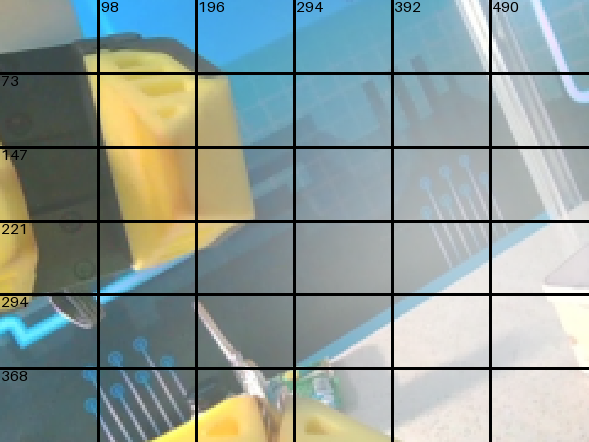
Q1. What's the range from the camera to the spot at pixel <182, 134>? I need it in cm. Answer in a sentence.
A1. The picture puts the spot at pixel <182, 134> at a depth of 10.0 cm.

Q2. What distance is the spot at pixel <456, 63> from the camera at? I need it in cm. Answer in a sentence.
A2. Judging by eye, the spot at pixel <456, 63> is 85.4 cm from the camera.

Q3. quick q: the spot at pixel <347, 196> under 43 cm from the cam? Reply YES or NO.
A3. NO

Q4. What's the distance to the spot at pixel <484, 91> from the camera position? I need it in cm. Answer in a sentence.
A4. Along the camera's viewing axis, the spot at pixel <484, 91> is 86.8 cm out.

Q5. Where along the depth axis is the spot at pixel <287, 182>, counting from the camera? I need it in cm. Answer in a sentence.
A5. The estimated depth of the spot at pixel <287, 182> from the camera is 78.5 cm.

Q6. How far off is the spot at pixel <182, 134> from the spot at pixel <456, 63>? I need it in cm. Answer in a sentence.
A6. The spot at pixel <456, 63> and the spot at pixel <182, 134> are 83.0 cm apart.

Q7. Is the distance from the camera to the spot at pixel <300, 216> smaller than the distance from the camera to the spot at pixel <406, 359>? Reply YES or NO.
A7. NO

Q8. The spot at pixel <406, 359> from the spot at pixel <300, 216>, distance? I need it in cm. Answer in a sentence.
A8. From the spot at pixel <406, 359> to the spot at pixel <300, 216> it is 25.6 cm.

